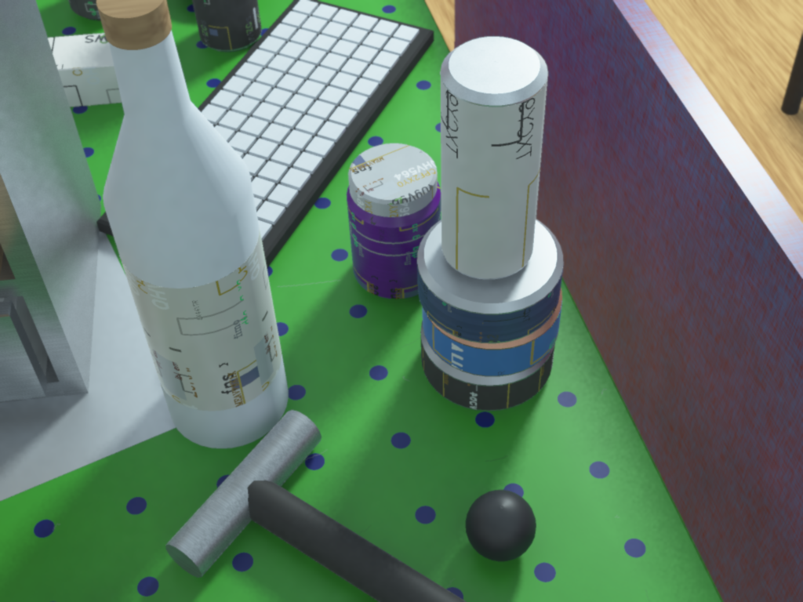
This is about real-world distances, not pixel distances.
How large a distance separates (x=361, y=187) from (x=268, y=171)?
0.485 ft

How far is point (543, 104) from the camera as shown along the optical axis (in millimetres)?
574

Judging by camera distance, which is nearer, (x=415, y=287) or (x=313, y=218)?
(x=415, y=287)

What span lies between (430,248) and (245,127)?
270 millimetres

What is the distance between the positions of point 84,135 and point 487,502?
1.540 feet

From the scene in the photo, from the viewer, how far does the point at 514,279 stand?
0.655 metres

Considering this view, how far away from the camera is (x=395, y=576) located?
624mm

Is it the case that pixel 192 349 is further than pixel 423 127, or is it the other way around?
pixel 423 127

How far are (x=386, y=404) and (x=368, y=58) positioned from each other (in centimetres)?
33.2

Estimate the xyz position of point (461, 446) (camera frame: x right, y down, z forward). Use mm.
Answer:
(37, 89, 708)

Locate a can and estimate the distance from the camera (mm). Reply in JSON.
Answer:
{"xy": [491, 154], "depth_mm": 579}

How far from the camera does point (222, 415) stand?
2.250ft

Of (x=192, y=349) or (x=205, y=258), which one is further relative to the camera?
(x=192, y=349)

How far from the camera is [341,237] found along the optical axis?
32.56 inches

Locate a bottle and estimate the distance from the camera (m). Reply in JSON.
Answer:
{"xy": [190, 242], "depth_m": 0.574}

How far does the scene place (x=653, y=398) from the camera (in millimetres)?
896

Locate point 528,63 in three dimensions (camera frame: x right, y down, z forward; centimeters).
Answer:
(6.3, -11.7, 56.9)

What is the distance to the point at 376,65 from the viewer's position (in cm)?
93.1

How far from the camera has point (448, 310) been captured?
65.5 centimetres
